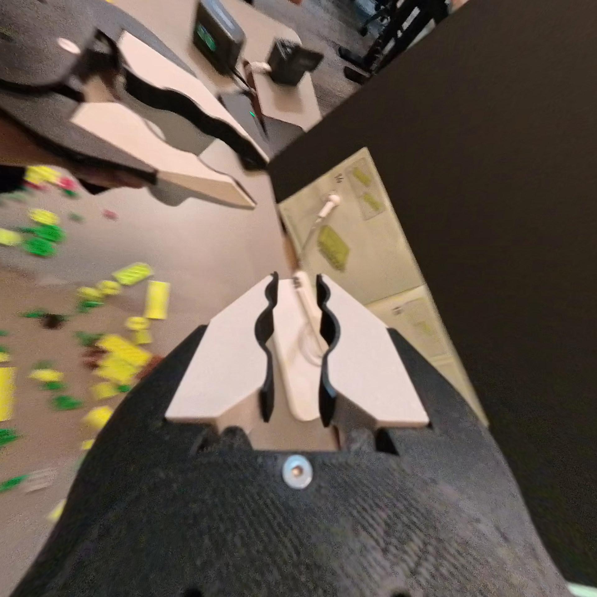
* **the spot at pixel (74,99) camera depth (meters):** 0.131
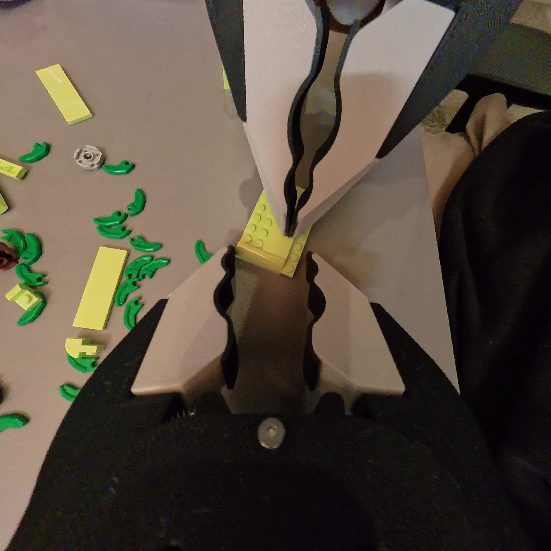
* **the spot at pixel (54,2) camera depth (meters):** 0.180
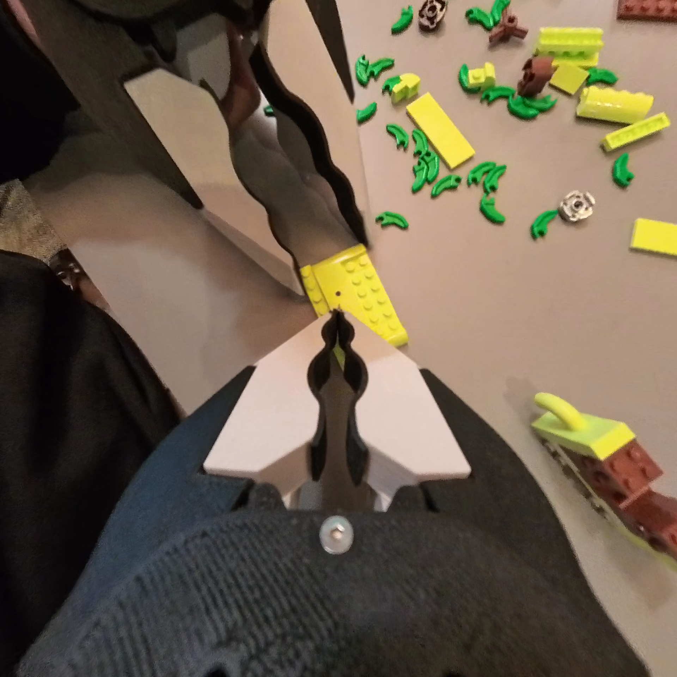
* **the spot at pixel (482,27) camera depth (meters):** 0.175
